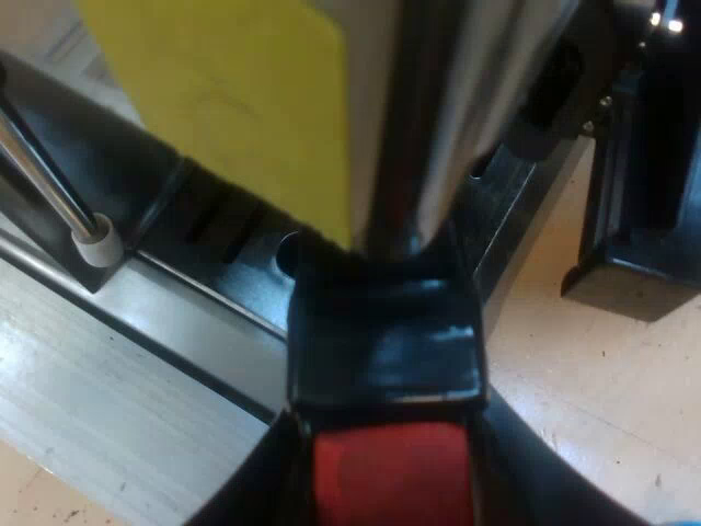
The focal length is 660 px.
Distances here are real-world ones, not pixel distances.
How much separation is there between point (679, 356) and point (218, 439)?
8.01 inches

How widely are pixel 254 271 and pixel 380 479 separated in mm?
163

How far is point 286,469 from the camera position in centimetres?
9.0

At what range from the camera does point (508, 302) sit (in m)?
0.30

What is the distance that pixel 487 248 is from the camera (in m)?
0.25

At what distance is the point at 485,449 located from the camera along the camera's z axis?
3.57 inches

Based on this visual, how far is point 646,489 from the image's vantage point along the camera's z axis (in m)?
0.28

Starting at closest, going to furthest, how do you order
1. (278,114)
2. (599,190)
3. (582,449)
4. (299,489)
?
(278,114)
(299,489)
(599,190)
(582,449)

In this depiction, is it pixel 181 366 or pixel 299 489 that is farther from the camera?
pixel 181 366

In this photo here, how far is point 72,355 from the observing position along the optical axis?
0.24m

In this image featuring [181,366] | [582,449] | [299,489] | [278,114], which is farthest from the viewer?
[582,449]

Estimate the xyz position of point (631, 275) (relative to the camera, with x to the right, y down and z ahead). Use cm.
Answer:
(4.6, -0.1, 11.3)

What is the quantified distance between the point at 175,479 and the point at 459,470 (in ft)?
0.53

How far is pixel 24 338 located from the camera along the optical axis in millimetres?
237

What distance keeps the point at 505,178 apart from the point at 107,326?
0.520 ft

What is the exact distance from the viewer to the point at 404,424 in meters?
0.09

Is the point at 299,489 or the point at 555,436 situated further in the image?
the point at 555,436

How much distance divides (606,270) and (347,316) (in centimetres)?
5.0

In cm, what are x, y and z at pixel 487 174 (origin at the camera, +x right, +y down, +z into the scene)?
(5.0, -4.1, 25.9)

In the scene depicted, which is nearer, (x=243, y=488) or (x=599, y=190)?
(x=243, y=488)

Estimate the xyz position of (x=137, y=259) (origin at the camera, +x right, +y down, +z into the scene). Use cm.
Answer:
(-8.1, -0.8, 24.5)

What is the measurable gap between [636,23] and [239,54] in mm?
96

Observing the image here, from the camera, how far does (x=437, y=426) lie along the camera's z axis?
9.1 centimetres
